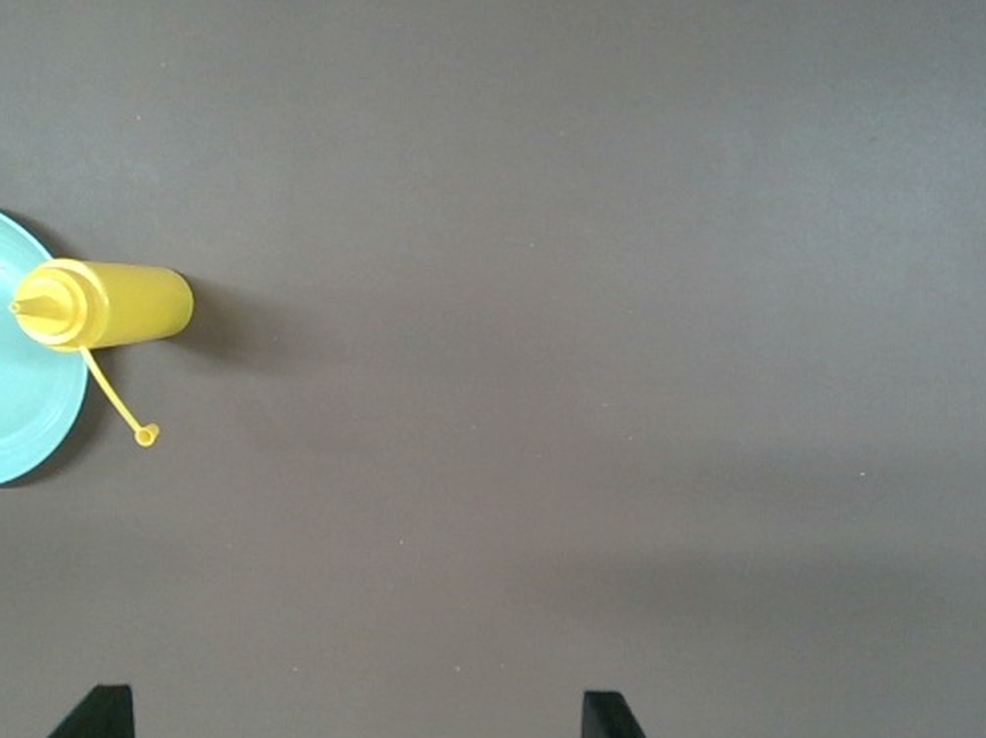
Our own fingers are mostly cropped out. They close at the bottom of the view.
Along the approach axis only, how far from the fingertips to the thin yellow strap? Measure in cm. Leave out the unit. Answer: 27.3
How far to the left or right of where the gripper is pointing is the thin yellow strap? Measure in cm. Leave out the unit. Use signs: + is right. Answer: -13.9
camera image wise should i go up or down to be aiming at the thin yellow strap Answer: up
